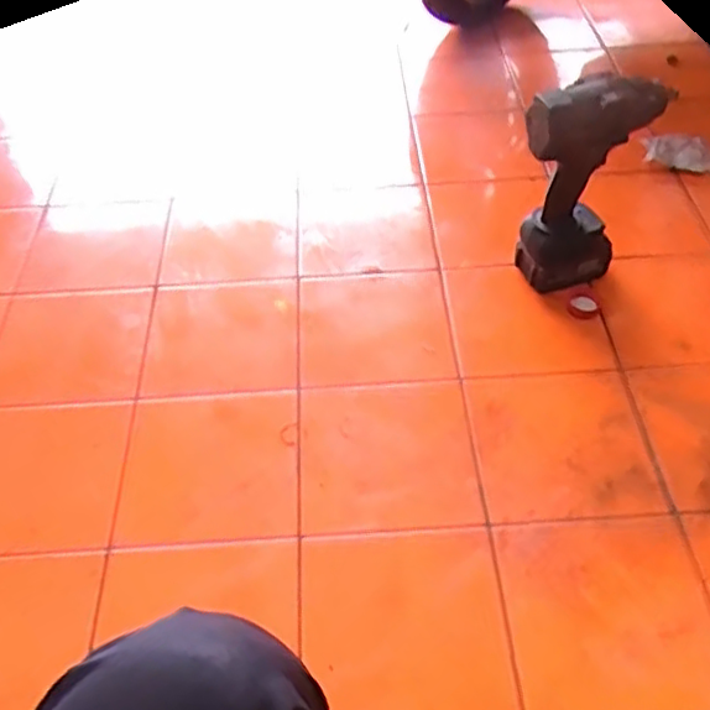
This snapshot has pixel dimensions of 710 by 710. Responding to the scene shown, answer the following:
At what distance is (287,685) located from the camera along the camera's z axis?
0.323m

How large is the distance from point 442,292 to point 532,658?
0.478 m

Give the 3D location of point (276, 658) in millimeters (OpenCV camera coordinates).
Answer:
(-36, 139, 339)

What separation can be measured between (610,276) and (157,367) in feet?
2.052

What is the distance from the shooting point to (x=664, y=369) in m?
0.925

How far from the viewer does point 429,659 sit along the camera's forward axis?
2.306 feet

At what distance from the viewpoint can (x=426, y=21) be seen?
151.2 cm

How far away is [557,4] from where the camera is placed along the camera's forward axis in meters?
1.603

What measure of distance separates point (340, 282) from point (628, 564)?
0.506 metres

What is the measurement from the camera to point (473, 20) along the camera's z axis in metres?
1.349

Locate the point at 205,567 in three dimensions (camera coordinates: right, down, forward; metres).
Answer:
(-0.153, 0.218, 0.764)

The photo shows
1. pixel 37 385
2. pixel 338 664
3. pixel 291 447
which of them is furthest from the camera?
pixel 37 385

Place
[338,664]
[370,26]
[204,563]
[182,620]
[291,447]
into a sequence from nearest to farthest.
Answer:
[182,620] → [338,664] → [204,563] → [291,447] → [370,26]

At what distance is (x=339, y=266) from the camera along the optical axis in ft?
3.368

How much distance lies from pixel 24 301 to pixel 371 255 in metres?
0.504

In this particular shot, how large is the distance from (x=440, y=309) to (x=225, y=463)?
0.346m

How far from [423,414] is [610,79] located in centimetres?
43.9

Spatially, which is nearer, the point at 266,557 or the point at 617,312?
the point at 266,557

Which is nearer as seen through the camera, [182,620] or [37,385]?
[182,620]

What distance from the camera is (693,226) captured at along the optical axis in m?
1.103

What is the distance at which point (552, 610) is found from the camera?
2.374ft

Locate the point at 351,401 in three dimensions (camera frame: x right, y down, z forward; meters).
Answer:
(-0.004, 0.055, 0.886)
